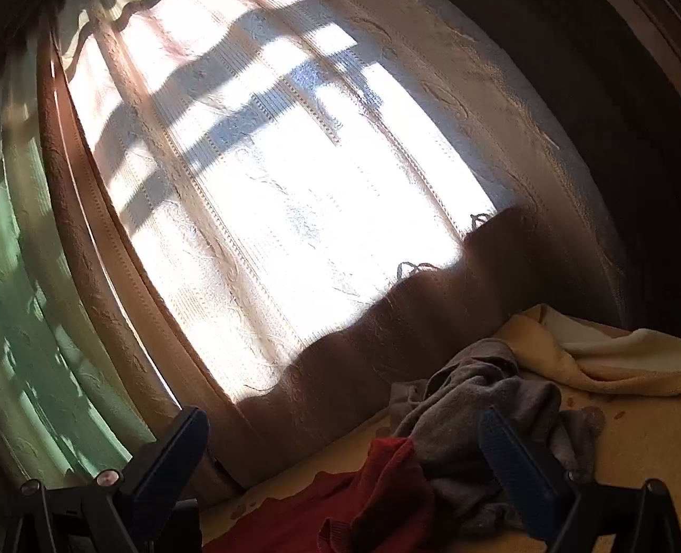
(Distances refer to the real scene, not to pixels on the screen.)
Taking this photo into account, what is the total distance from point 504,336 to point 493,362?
0.15 metres

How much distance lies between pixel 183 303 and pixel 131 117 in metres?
0.35

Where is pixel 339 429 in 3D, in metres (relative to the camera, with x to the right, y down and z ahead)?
(-0.002, 0.253, 0.495)

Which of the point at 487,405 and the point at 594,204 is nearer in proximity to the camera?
the point at 487,405

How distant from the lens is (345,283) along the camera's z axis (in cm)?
49.0

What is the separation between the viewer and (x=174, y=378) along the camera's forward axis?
461 mm

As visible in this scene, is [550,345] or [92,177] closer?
[550,345]

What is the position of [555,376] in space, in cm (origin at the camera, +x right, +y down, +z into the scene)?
(22.7, 9.8, 27.4)

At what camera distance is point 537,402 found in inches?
8.59

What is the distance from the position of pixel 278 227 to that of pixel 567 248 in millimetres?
458

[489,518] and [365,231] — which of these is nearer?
[489,518]

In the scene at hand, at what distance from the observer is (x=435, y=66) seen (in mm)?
420

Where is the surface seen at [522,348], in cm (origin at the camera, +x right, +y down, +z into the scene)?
(23.1, 8.6, 35.8)

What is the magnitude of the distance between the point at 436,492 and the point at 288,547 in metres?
0.21

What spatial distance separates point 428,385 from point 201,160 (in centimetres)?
46.4

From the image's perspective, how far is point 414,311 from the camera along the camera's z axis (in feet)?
1.62

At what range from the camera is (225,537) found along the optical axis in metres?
0.35

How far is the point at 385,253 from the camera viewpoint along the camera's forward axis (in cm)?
48.9

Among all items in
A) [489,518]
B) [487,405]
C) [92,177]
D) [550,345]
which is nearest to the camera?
[489,518]

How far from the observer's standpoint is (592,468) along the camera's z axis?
0.16 meters

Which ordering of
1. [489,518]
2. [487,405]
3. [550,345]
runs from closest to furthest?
[489,518] < [487,405] < [550,345]

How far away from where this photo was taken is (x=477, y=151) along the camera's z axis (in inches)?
18.81

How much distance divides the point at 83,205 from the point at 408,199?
1.818 ft
